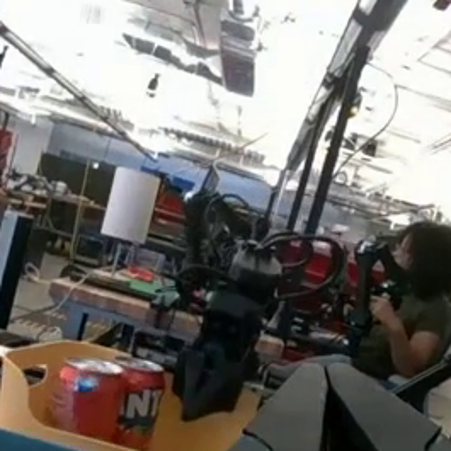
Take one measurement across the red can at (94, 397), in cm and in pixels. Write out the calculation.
Real span ≈ 5.7 cm
Opposite edges: (58, 391), (122, 403)
Span in the image = sqrt((122 - 58)^2 + (403 - 391)^2) = 65 px
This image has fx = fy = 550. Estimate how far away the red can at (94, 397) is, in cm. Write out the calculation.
Distance = focal length * real span / span in the image = 550 * 5.7 / 65 = 48.2 cm
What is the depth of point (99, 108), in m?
4.721
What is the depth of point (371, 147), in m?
4.702
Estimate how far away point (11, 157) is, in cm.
468.5
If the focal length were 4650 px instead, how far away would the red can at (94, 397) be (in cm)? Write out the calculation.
Distance = focal length * real span / span in the image = 4650 * 5.7 / 65 = 407.8 cm
